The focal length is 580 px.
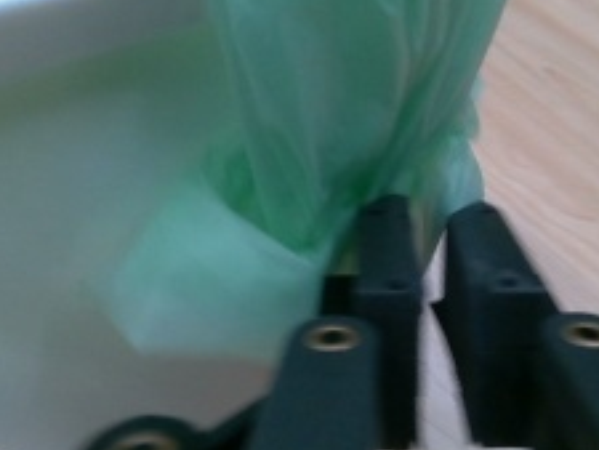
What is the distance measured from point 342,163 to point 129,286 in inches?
1.57

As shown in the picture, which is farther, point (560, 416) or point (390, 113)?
point (390, 113)

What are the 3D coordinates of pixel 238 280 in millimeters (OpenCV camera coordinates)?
(-9, 9, 95)

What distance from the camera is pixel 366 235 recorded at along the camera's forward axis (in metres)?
0.090

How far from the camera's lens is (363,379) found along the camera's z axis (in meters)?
0.063

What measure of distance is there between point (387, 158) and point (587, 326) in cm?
4.5

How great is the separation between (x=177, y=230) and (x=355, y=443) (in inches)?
2.03

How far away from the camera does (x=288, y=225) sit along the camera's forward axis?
3.83 inches

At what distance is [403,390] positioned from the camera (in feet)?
0.248

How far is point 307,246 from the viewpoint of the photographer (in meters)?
0.098

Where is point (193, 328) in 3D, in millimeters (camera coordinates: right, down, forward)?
(-17, 17, 98)

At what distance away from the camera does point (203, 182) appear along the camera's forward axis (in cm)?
9.5

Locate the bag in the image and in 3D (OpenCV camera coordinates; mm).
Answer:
(347, 59), at (7, -25, 86)

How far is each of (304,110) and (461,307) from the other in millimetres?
38

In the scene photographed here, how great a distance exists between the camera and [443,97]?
9.9 cm

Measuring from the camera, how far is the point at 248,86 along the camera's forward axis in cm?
8.5

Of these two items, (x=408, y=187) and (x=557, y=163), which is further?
(x=557, y=163)

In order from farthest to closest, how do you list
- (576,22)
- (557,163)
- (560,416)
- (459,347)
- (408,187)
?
(576,22), (557,163), (408,187), (459,347), (560,416)
